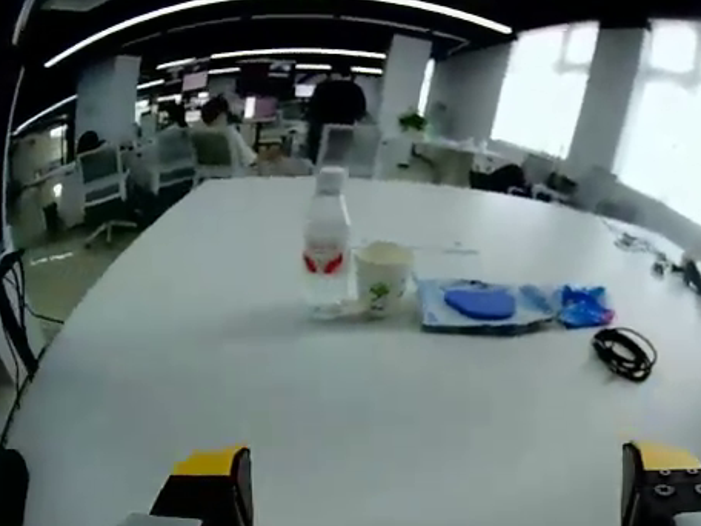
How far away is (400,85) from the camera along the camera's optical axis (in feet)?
16.577

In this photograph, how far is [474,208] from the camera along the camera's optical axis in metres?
0.938

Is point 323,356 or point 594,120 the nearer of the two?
point 323,356

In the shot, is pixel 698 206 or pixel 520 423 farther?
pixel 698 206

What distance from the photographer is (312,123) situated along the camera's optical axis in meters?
2.463

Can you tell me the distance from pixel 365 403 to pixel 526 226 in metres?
0.780

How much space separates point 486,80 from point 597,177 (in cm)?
334.7

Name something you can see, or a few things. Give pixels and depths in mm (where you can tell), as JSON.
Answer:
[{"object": "black coiled cable", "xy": [618, 351]}, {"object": "small blue packet", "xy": [578, 306], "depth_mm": 434}, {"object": "clear water bottle", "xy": [325, 242]}, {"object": "big white counter", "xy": [365, 425], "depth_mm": 260}, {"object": "paper cup", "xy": [383, 277], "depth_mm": 372}]

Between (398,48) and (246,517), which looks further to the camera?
(398,48)

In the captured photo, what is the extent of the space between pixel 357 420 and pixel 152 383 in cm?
22.3

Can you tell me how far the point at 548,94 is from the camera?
2.925m

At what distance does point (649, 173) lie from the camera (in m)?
1.708

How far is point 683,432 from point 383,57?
20.322 feet

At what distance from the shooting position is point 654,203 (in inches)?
66.09

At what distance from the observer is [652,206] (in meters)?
1.697

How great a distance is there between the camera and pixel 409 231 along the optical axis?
69.2 cm

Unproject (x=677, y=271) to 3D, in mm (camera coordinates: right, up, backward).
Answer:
(1139, 25, -725)

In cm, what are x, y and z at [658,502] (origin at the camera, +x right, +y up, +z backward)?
(8.0, -6.4, -3.9)
